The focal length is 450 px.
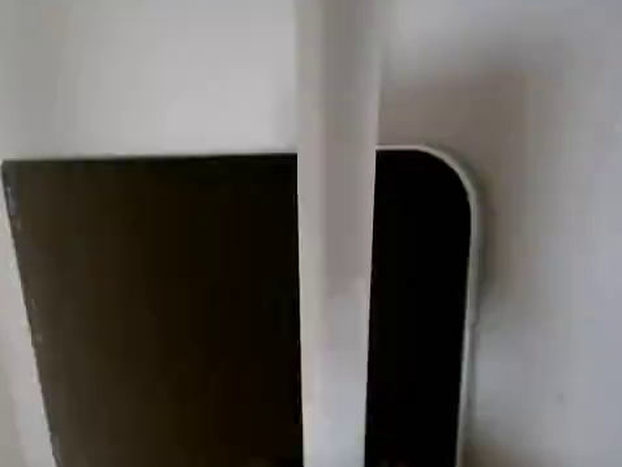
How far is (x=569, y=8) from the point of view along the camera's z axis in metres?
0.07

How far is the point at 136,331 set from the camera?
0.570 feet

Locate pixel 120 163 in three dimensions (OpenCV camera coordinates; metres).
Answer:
(-0.067, -0.025, 0.157)

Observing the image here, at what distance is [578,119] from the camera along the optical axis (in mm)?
74

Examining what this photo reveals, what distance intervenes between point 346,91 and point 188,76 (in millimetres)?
85

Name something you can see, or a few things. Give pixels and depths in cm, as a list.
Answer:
- apple pencil (334, 271): 7.2 cm
- ipad (163, 337): 15.8 cm

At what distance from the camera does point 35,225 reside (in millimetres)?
234

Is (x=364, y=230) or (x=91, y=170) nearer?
(x=364, y=230)

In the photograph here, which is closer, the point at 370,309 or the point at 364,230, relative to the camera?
the point at 364,230

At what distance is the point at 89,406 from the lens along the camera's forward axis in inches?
9.09

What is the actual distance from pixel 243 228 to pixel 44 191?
15.1 centimetres

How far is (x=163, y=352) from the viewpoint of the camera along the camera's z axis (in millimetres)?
160

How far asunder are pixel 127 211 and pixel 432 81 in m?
0.12

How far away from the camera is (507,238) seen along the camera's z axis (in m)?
0.08

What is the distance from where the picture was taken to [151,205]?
147mm

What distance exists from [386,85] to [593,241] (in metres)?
0.04

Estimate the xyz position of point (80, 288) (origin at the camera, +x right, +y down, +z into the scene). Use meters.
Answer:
(-0.112, 0.026, 0.208)
